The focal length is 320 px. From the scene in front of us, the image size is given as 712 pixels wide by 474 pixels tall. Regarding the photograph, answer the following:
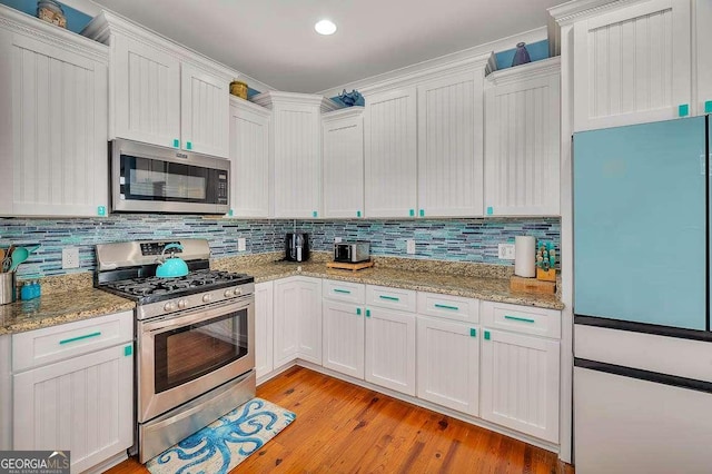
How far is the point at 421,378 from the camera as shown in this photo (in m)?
2.37

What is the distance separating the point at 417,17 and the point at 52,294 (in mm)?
2980

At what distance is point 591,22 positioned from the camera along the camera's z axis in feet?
5.61

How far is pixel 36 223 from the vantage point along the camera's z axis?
1.95 metres

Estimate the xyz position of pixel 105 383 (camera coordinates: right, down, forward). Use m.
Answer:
(-1.35, 0.79, 1.73)

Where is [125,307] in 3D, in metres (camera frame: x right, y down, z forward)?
(-1.28, 0.39, 1.79)

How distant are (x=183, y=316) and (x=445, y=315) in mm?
1720

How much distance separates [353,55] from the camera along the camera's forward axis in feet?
9.07

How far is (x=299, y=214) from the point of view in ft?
10.6

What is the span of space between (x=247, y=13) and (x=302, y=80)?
3.73 feet

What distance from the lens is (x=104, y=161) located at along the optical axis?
201cm

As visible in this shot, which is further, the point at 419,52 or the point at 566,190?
the point at 419,52

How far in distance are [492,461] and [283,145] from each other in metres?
2.95

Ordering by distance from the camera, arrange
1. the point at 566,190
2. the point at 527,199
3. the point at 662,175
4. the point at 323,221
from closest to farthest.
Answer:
the point at 662,175
the point at 566,190
the point at 527,199
the point at 323,221

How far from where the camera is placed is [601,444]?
5.43 ft

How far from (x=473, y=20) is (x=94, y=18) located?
2.52 meters

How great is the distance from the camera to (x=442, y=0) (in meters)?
2.08

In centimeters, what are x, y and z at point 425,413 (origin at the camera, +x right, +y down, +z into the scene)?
(51, 129, 236)

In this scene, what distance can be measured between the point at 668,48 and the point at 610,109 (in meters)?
0.33

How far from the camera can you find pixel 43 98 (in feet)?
5.79

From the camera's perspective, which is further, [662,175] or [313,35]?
[313,35]

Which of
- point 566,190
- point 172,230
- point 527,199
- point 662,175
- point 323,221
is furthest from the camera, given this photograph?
point 323,221
